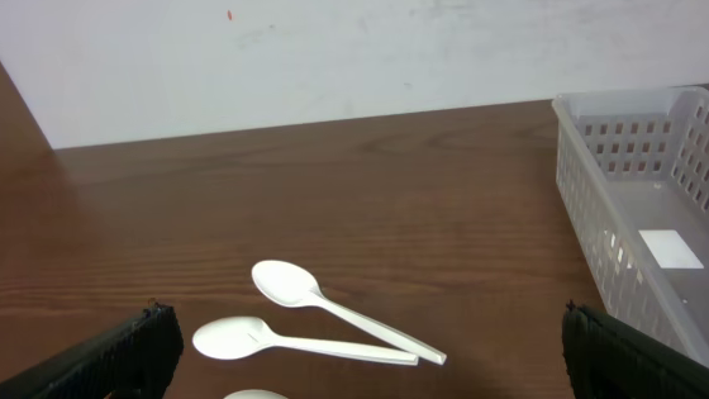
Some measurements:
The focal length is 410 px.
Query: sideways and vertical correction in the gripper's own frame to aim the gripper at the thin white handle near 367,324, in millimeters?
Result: 1 mm to the right, 150 mm down.
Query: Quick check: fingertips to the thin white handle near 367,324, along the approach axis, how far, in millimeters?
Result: 149 mm.
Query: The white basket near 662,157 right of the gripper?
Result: Yes.
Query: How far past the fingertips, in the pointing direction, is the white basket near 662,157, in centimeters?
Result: 28.3 cm.
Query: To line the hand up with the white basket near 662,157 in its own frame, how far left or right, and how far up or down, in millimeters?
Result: 278 mm to the right, 76 mm down.
